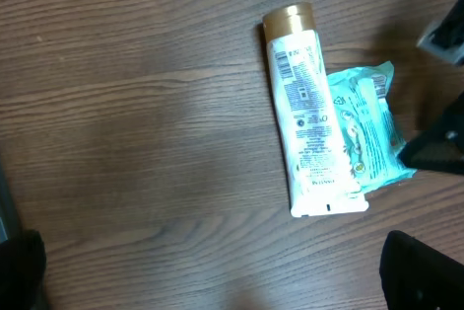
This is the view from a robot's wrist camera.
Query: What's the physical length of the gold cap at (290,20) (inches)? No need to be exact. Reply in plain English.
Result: Tip to tip, the gold cap at (290,20) measures about 2 in.
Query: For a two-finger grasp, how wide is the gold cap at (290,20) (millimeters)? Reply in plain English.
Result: Width-wise, the gold cap at (290,20) comes in at 25 mm.
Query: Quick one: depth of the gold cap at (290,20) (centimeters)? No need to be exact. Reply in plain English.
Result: Relative to the camera, the gold cap at (290,20) sits at a depth of 29 cm.
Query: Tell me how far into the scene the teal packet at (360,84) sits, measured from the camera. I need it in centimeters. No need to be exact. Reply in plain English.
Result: From the viewpoint of this photo, the teal packet at (360,84) is 32 cm away.
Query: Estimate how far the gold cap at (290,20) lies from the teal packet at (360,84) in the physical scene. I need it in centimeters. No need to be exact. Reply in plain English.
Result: The direct distance between the teal packet at (360,84) and the gold cap at (290,20) works out to 10 cm.
